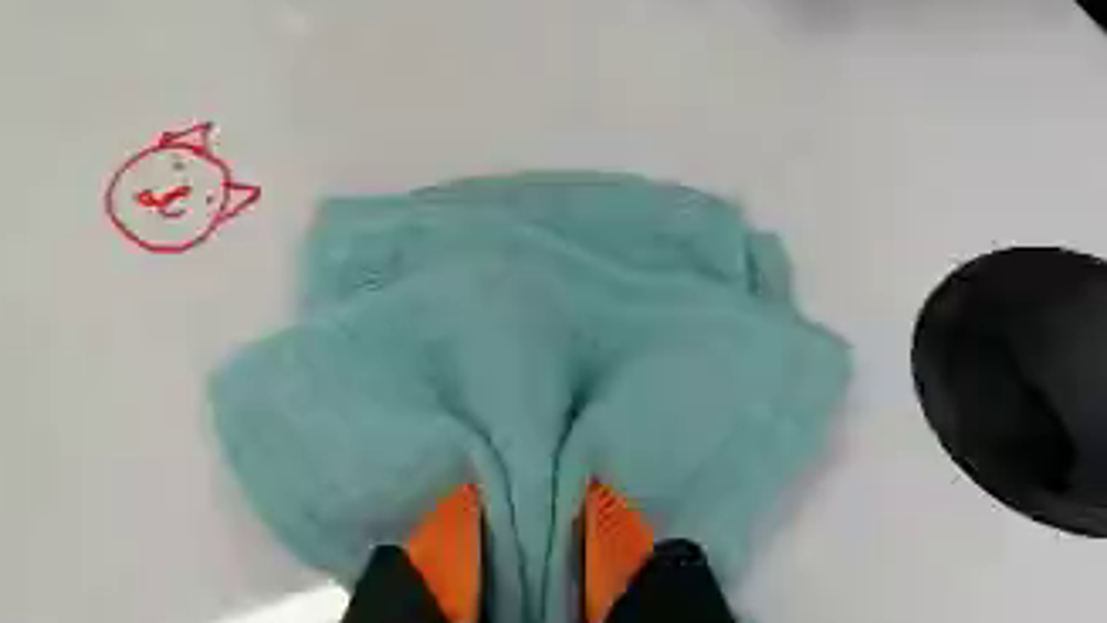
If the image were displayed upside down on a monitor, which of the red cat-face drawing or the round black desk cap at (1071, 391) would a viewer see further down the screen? The red cat-face drawing.
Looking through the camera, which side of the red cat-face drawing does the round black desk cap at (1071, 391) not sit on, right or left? Left.
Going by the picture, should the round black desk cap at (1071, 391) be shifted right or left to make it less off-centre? Left.
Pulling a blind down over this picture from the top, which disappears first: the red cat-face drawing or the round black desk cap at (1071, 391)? The red cat-face drawing.
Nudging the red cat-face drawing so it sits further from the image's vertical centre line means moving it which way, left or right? Left.
